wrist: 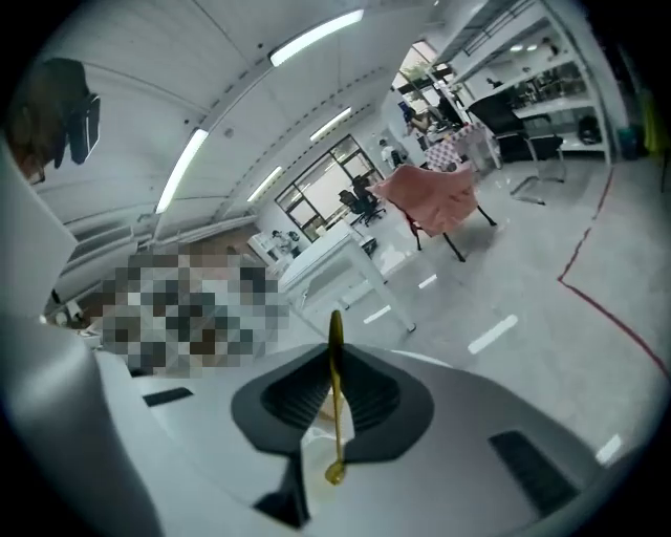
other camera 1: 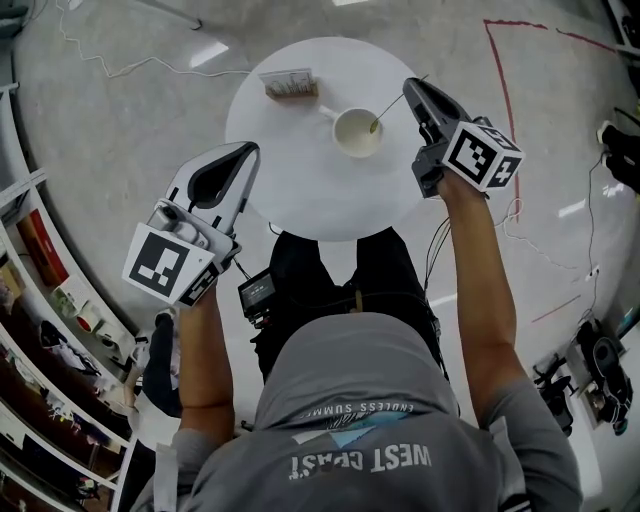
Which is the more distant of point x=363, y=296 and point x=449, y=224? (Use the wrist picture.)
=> Point x=363, y=296.
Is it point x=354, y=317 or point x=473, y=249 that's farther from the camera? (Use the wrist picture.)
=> Point x=354, y=317.
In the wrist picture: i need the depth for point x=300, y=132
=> Approximately 2.68 metres.
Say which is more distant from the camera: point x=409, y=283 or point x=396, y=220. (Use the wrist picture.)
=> Point x=396, y=220.
